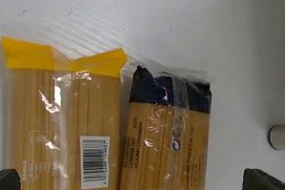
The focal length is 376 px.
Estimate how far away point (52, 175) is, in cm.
25.4
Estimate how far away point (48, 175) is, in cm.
25.3
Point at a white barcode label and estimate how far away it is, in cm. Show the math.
Pixel: (93, 161)
Edges: (94, 137), (94, 188)
Span in the image = 188 - 137 = 51 px
Real span ≈ 3.7 cm
Distance = focal length * real span / span in the image = 376 * 3.7 / 51 = 27.3 cm
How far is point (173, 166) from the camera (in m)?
0.28
